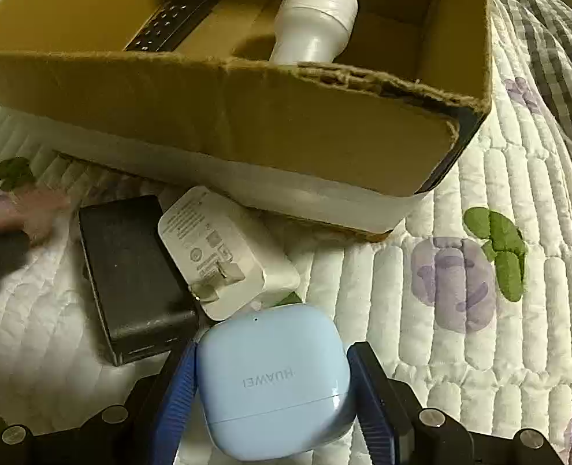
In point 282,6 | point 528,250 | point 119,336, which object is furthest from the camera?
point 282,6

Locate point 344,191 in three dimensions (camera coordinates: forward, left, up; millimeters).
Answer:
(126, -21, 15)

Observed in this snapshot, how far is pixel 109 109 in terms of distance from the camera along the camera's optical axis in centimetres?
11.0

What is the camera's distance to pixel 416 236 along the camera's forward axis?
0.167 m

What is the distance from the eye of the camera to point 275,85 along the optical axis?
0.272 feet

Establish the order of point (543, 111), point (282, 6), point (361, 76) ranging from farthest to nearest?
point (543, 111) → point (282, 6) → point (361, 76)

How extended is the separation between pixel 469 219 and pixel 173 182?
147mm

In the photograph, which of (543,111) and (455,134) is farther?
(543,111)

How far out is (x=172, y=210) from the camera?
138 mm

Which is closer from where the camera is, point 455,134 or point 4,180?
point 455,134

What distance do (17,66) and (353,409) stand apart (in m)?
0.168

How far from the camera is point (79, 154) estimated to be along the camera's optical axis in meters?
0.168

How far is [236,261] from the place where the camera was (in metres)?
0.127

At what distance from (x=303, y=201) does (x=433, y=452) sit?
103 millimetres

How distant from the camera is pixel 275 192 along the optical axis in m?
0.141

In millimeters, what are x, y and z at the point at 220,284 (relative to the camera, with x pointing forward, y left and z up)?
(127, 24, -19)

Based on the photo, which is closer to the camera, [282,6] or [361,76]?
[361,76]

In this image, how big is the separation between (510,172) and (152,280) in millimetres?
192

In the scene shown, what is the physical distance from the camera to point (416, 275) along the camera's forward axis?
15.7cm

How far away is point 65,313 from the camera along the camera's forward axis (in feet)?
0.485

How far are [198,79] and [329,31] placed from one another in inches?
4.41

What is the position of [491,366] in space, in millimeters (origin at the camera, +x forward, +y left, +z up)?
(128, -90, -56)

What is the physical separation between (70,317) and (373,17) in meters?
0.276
